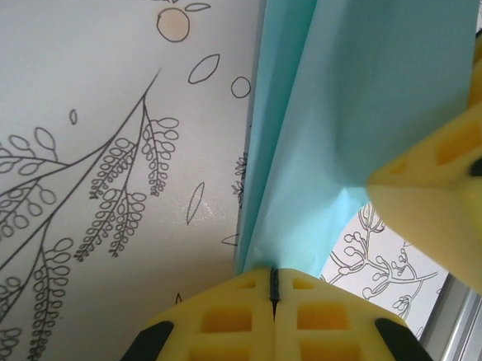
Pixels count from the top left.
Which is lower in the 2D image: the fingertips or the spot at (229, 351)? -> the spot at (229, 351)
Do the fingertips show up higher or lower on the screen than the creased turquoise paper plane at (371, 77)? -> lower
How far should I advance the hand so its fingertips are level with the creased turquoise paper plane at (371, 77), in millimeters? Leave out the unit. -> 21
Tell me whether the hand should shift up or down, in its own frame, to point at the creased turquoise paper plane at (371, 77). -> up
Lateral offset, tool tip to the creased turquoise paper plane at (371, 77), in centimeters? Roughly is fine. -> 3 right
